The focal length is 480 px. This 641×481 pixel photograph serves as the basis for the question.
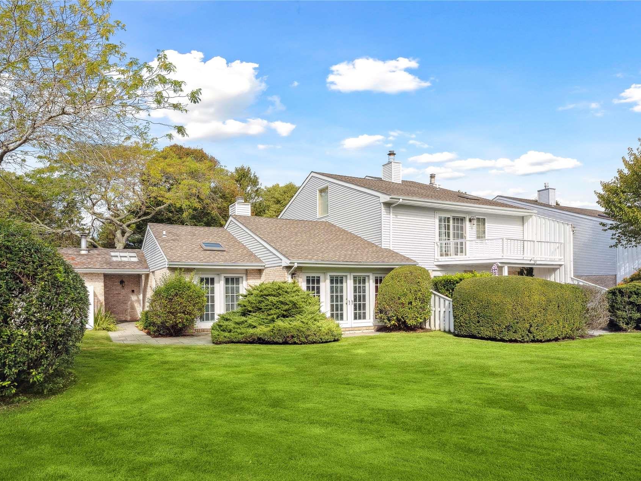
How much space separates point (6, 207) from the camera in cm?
2566

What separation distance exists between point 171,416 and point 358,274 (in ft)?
41.4

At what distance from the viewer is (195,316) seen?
1626cm

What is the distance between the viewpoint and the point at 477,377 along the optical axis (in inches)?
350

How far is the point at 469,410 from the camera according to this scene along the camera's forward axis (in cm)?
665

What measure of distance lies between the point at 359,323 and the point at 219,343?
20.1 ft

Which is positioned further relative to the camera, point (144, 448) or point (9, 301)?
point (9, 301)

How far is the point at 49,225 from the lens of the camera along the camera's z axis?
31790 millimetres

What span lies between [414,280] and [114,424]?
40.5ft

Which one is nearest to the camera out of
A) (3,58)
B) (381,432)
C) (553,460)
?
(553,460)

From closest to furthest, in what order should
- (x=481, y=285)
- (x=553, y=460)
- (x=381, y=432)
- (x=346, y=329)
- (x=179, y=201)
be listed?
1. (x=553, y=460)
2. (x=381, y=432)
3. (x=481, y=285)
4. (x=346, y=329)
5. (x=179, y=201)

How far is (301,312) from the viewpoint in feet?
47.5

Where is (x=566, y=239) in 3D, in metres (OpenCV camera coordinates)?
(11.92, -0.07, 23.20)

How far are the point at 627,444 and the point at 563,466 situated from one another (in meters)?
1.17

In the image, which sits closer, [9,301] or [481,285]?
[9,301]

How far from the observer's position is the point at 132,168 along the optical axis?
30.1 meters

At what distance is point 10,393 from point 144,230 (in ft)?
99.6

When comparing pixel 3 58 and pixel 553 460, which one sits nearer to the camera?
pixel 553 460

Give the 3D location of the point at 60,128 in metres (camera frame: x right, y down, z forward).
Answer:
(-6.20, -2.66, 11.56)

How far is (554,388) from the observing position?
316 inches

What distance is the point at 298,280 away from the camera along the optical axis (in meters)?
17.3

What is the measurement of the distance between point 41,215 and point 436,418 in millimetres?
32682

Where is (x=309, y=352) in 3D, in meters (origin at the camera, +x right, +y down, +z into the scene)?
(-0.28, 2.85, 12.22)
